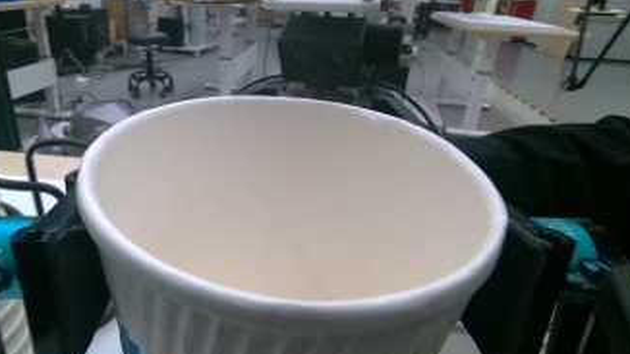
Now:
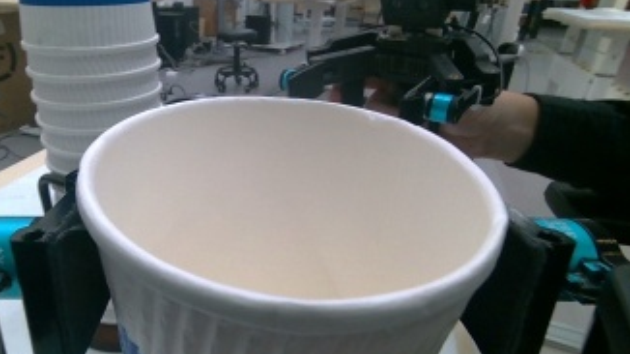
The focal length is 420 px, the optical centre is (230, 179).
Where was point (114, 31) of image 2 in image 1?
out of view
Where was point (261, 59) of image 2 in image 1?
[176, 61]
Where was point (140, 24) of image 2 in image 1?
out of view
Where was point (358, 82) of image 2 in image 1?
hidden
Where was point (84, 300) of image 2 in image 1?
on the gripper
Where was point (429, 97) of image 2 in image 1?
hidden
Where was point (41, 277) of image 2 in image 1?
on the gripper
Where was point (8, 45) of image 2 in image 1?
out of view
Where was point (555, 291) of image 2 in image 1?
on the gripper
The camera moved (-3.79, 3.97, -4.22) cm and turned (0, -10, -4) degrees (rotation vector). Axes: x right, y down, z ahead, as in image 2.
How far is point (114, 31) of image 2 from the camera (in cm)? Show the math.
Same point in image 1: out of view, so can't triangulate
Depth: about 22.3 cm
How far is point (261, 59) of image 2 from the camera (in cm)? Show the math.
Same point in image 1: (176, 61)
Lens distortion: small
With the camera's turn undone = (176, 61) rotated by (0, 10, 4) degrees = (258, 61)
Parallax in x = 258 - 261 = -3 px, too small to triangulate
Depth: about 423.7 cm
